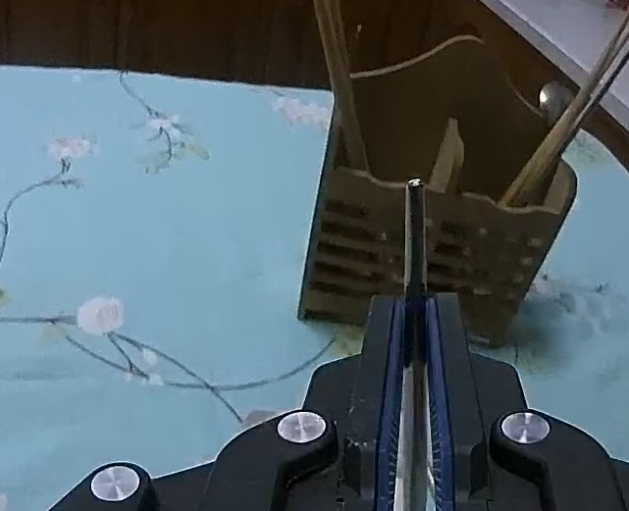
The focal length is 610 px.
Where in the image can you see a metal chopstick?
(413,240)

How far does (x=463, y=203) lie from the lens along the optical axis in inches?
13.11

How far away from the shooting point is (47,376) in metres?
0.321

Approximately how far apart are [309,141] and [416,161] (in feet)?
0.680

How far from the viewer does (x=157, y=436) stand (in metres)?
0.310

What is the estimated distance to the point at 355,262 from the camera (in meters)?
0.367

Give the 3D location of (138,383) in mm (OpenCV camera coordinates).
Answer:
(-101, 75, 334)

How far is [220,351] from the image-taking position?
36.4 cm

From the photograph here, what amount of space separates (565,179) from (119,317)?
284mm

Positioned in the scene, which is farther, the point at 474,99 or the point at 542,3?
the point at 542,3

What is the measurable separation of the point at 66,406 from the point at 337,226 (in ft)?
0.616

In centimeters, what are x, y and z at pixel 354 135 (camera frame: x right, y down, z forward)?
(2.2, -6.6, 32.9)

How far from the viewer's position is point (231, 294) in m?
0.402

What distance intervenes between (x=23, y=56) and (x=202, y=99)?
87.6cm

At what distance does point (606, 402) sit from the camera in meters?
0.373

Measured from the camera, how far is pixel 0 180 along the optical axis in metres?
0.433

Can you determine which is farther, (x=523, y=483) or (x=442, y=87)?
(x=442, y=87)
